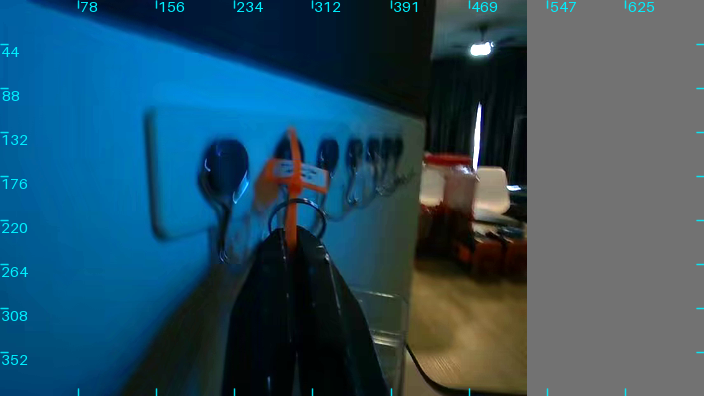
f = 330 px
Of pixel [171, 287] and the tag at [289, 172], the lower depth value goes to pixel [171, 287].
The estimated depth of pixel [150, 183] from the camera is eight centimetres.
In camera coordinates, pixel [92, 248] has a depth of seven centimetres.
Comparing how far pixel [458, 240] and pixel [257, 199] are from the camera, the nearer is pixel [257, 199].
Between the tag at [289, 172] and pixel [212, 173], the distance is three centimetres.
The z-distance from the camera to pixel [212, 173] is ten centimetres.
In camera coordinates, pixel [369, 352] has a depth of six centimetres.
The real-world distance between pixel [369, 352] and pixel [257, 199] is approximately six centimetres.
